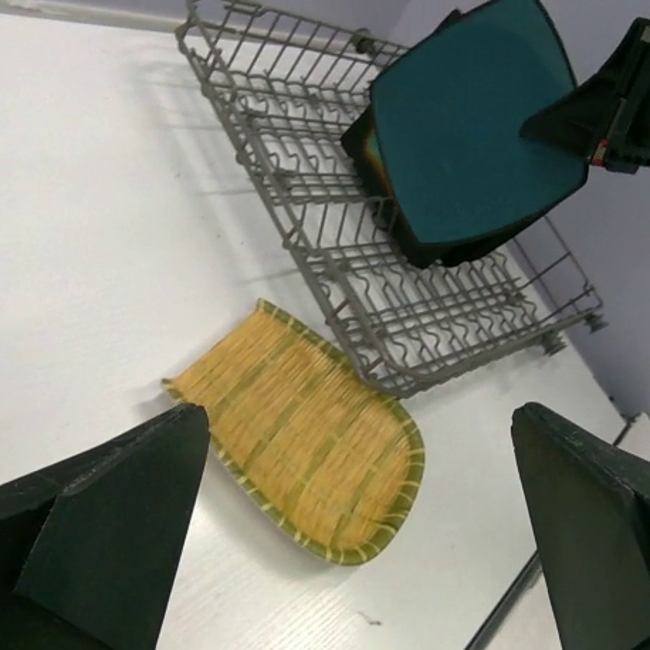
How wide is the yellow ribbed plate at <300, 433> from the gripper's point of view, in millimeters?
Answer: About 207 mm across.
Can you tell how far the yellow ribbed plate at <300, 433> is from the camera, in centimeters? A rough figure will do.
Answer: 46 cm or so.
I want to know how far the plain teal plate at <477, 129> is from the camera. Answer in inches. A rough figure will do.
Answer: Roughly 19 in from the viewpoint.
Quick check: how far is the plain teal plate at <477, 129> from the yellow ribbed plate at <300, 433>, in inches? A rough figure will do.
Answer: They're about 12 in apart.
